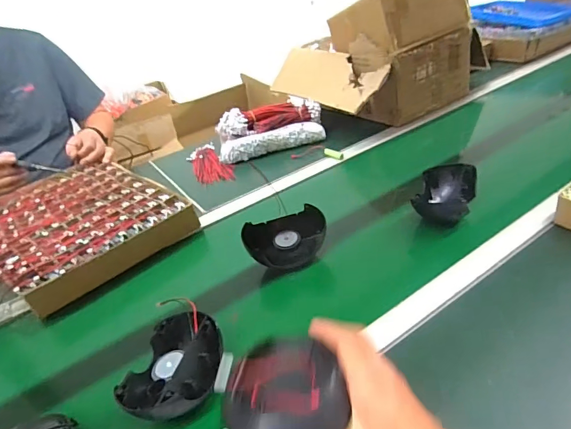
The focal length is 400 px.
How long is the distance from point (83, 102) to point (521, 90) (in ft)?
4.508

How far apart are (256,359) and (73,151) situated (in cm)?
85.1

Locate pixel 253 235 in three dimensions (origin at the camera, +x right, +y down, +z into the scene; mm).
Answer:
(-48, 35, 637)

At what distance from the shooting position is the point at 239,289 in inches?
26.04

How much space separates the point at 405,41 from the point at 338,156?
0.319 metres

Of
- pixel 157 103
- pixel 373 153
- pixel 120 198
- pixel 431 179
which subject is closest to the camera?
pixel 431 179

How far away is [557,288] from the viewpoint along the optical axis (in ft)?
1.694

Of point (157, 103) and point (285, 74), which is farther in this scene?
point (157, 103)

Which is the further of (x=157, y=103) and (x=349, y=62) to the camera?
(x=157, y=103)

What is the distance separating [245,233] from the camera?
637 millimetres

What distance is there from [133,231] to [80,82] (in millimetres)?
716

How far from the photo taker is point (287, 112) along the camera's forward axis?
3.486 ft

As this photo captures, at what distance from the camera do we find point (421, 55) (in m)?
0.983

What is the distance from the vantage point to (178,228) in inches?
30.48

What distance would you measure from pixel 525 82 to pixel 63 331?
1.459 meters

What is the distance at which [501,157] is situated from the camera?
1.356m

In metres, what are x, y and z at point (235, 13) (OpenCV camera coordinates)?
(-0.276, -1.135, 2.421)

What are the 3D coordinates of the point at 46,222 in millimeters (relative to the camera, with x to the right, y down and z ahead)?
(-460, 18, 822)

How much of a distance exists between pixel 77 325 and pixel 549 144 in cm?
146.0

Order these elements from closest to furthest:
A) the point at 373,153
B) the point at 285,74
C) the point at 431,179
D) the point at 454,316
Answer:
1. the point at 454,316
2. the point at 431,179
3. the point at 373,153
4. the point at 285,74

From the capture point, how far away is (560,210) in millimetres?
600

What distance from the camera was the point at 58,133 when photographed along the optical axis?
3.978ft

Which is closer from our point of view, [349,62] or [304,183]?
[304,183]
